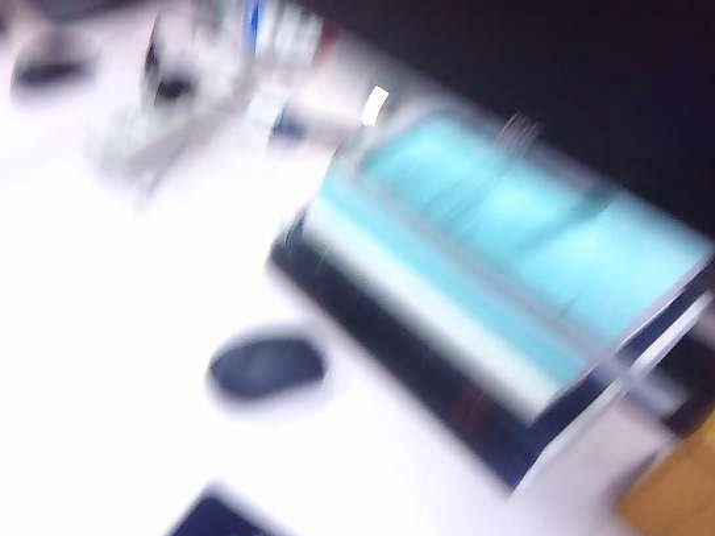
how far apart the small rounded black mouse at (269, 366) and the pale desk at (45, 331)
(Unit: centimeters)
21.1 centimeters
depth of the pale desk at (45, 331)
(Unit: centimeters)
53.1 centimeters
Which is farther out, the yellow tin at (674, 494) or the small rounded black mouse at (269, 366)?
the small rounded black mouse
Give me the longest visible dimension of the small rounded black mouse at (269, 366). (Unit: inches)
3.4 inches
